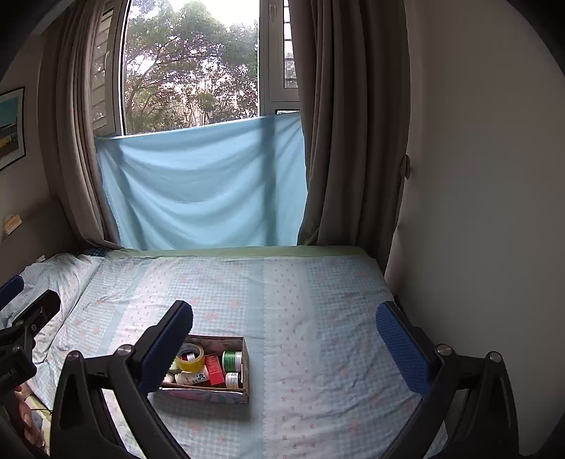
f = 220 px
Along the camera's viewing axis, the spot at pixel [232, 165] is 1.081 metres out.
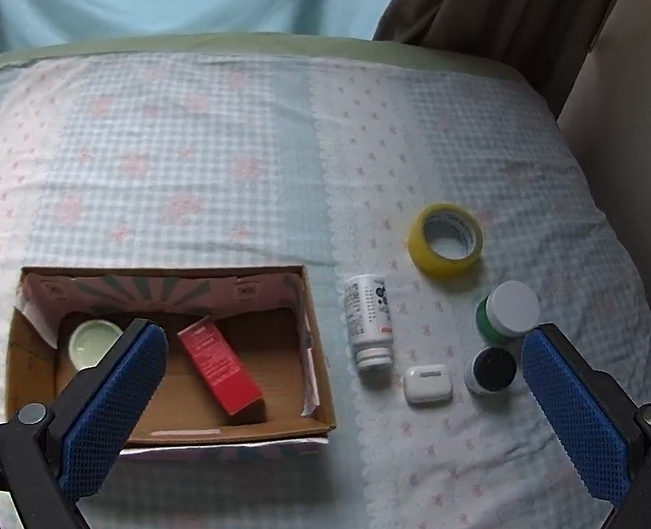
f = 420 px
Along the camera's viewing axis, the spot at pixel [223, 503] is 0.390 metres out.
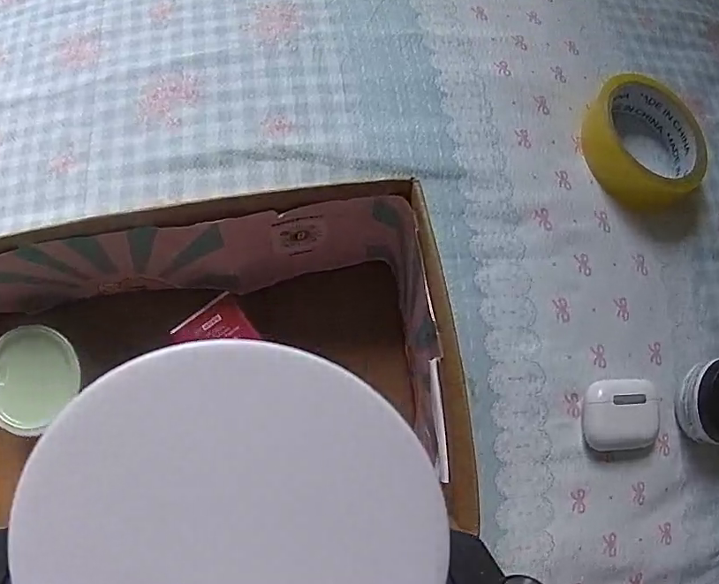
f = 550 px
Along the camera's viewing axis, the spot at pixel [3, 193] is 0.351 metres out.
